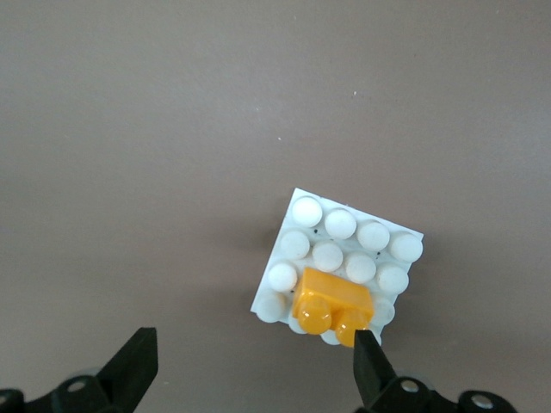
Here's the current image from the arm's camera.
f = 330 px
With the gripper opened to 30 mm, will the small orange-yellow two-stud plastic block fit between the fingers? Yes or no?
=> No.
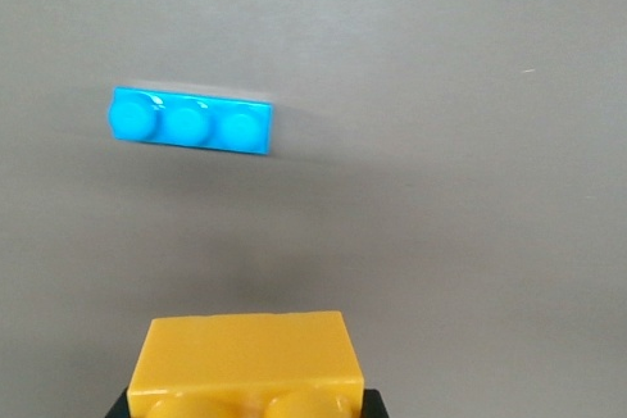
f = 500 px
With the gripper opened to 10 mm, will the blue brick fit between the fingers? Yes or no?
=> No.
